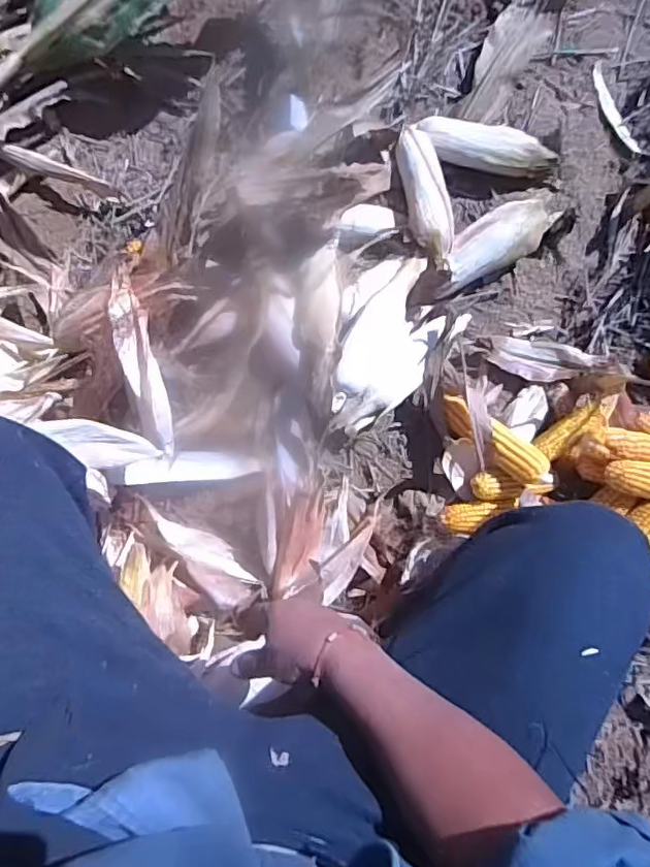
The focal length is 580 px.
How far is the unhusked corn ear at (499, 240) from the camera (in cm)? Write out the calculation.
Edges: (437, 293), (562, 213)
Actual size: about 22.3 cm
Size in the image = sqrt((562 - 437)^2 + (293 - 213)^2) = 148 px
Distance = focal length * actual size / size in the image = 580 * 22.3 / 148 = 87.4 cm
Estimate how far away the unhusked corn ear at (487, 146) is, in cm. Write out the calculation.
Edges: (429, 139), (558, 159)
Actual size: about 20.1 cm
Size in the image = sqrt((558 - 429)^2 + (159 - 139)^2) = 131 px
Distance = focal length * actual size / size in the image = 580 * 20.1 / 131 = 89.0 cm
